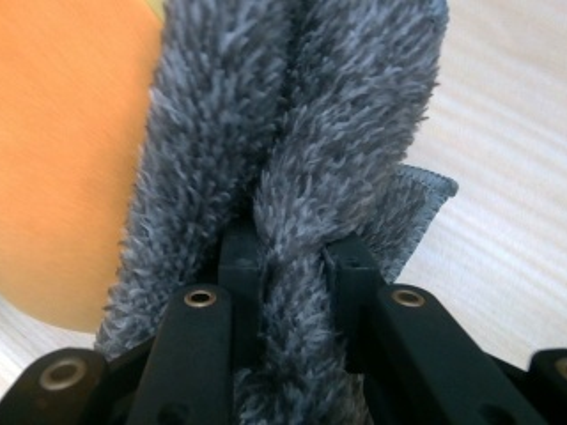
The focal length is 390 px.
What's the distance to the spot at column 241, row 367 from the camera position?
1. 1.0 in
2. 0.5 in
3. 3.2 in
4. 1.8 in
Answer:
3.
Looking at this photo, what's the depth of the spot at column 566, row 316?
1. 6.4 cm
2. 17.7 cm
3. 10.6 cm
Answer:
2.
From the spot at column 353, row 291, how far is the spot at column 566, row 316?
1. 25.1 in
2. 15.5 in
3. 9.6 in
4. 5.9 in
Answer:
4.
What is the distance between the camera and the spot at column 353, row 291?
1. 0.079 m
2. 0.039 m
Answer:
1.
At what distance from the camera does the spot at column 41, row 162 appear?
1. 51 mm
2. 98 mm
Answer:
2.
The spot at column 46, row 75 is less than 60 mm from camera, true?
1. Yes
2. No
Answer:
2.
